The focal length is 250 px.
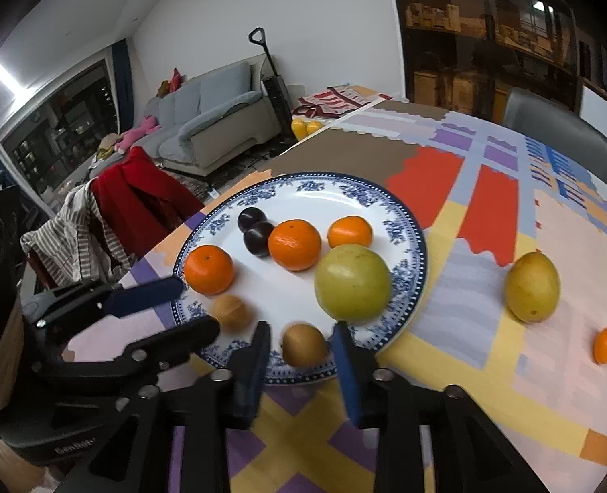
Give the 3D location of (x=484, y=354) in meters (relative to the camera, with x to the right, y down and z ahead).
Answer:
(0.119, 0.068, 0.119)

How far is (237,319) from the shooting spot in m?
0.154

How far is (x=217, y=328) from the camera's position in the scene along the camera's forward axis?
12.1cm

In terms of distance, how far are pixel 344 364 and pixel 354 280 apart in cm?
5.3

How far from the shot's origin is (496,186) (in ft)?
0.747

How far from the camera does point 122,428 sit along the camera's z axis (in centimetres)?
4.2

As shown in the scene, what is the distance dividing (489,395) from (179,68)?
361.5 centimetres

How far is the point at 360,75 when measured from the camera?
1295 millimetres

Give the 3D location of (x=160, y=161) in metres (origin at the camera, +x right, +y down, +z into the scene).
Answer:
(-1.454, -0.891, 2.123)

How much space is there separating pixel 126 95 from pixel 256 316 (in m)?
4.728

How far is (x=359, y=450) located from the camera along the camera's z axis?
10.0 centimetres

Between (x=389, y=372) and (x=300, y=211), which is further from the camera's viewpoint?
(x=300, y=211)

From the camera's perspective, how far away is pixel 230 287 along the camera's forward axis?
0.631 feet

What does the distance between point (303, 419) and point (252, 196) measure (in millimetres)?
219

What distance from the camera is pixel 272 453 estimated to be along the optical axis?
0.106 m

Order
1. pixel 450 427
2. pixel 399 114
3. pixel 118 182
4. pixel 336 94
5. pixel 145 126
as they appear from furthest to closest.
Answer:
1. pixel 145 126
2. pixel 336 94
3. pixel 399 114
4. pixel 118 182
5. pixel 450 427

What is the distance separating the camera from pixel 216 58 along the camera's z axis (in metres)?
1.833

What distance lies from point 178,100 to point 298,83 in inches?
65.74

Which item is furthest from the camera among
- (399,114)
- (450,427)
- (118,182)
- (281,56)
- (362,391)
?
(281,56)

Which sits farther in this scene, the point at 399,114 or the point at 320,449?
the point at 399,114

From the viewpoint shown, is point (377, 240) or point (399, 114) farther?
point (399, 114)

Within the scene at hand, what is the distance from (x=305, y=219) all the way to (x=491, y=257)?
17.4 centimetres

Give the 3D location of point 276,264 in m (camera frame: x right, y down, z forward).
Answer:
(-0.022, 0.015, 0.201)
